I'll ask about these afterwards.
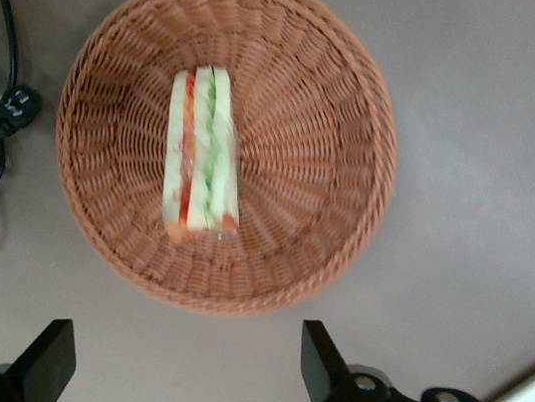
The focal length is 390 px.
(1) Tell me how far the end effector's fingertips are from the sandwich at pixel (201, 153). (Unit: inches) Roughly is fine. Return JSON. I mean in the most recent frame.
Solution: {"estimate_in": 6}
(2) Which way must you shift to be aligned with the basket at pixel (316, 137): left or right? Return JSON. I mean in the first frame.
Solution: {"estimate": "right"}
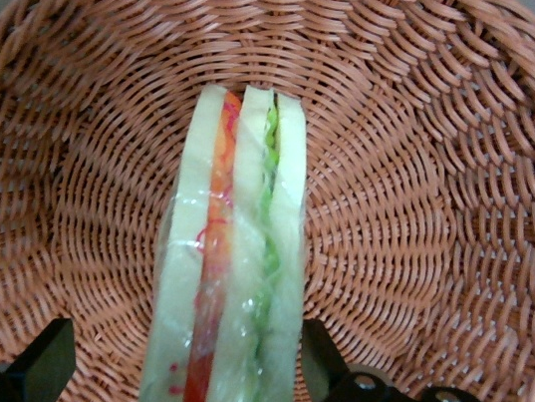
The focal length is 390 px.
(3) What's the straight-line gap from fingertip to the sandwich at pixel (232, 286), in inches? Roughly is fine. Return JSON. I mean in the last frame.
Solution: {"estimate_in": 2}
